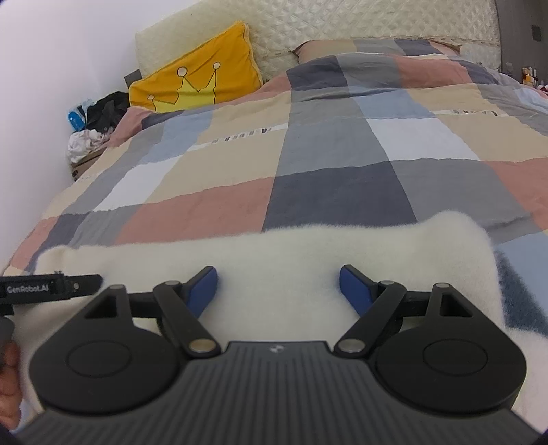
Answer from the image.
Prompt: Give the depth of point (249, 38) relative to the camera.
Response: ~81.9 centimetres

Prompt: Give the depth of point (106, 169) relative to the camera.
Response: ~60.4 centimetres

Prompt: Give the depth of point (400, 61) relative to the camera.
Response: ~55.2 centimetres

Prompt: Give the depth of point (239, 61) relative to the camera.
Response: ~79.8 centimetres

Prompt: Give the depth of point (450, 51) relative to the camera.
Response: ~64.0 centimetres

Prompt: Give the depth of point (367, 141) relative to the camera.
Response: ~37.1 centimetres

